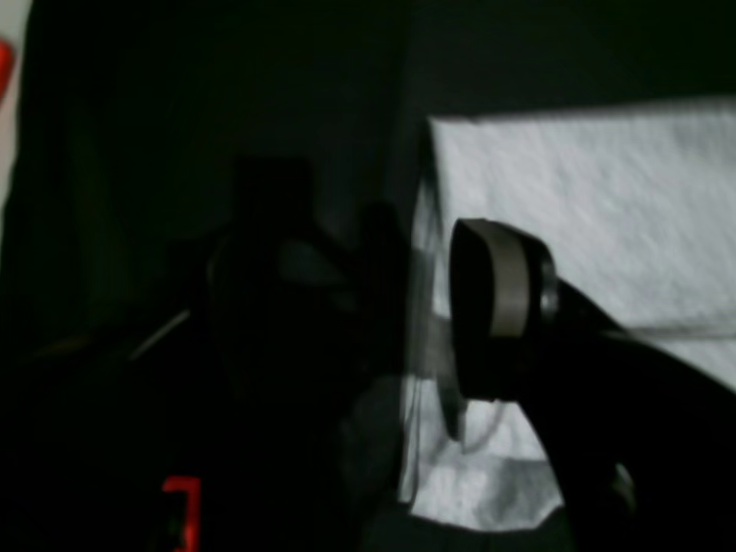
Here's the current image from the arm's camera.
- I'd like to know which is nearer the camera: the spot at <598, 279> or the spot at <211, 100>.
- The spot at <598, 279>.
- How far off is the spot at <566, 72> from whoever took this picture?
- 195 millimeters.
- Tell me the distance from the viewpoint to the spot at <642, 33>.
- 191 millimeters.
